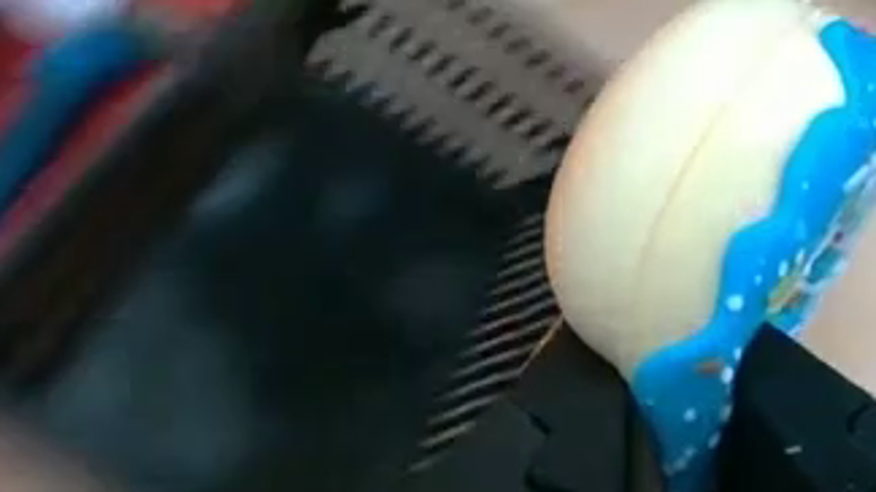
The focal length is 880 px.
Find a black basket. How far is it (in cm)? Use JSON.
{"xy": [258, 320], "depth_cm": 22.2}
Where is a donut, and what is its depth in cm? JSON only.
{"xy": [734, 147], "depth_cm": 8.0}
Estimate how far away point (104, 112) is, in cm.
22.5
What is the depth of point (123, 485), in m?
0.188
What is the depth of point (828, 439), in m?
0.067
